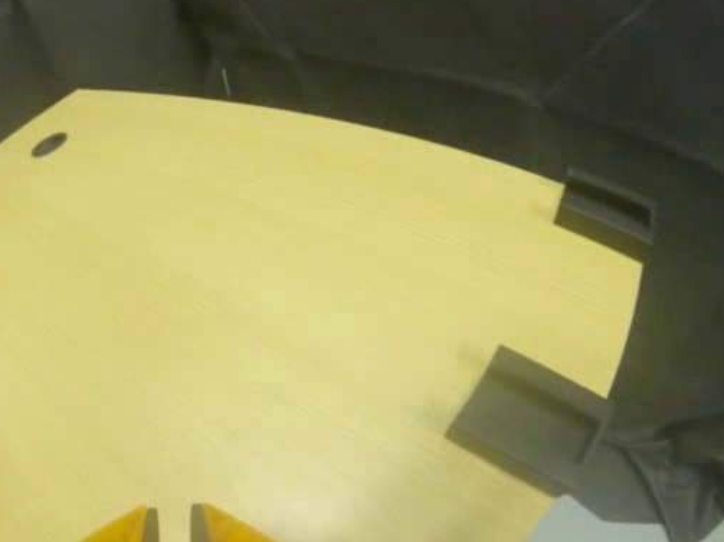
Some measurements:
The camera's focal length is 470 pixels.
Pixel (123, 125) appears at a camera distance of 50.5 centimetres.
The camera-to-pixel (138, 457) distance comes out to 21.5 centimetres.
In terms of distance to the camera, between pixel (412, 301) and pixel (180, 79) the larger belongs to pixel (180, 79).
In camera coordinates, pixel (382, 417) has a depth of 23.7 centimetres.
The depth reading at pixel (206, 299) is 29.7 centimetres.
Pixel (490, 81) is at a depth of 51.8 centimetres.
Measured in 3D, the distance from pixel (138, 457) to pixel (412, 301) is 19.6 centimetres.
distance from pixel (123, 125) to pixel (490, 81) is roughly 46.9 centimetres
